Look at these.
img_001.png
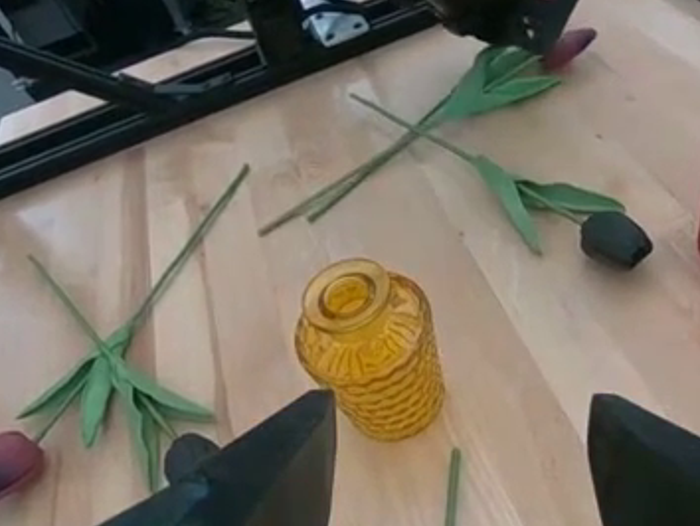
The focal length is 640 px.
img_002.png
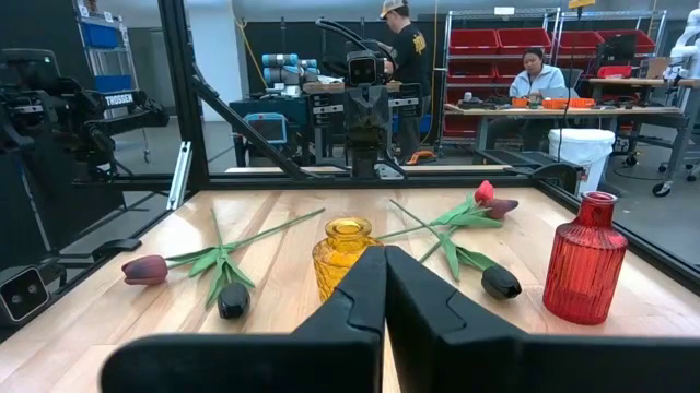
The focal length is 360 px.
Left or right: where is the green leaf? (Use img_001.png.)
right
